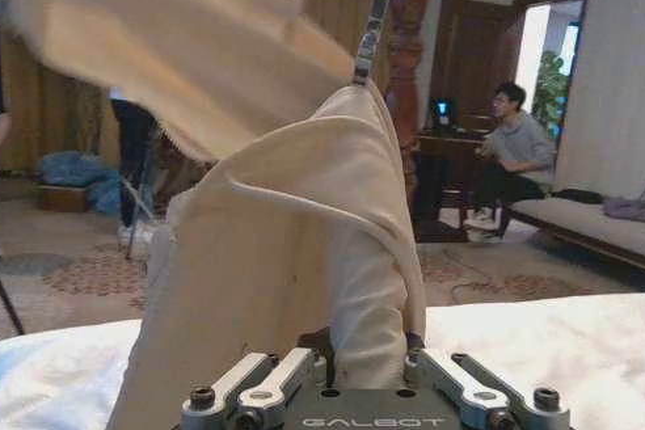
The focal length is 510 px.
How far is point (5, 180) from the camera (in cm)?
444.9
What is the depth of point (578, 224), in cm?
342.6
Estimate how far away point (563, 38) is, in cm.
459.2
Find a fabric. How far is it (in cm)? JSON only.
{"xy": [518, 143], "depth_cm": 385.9}
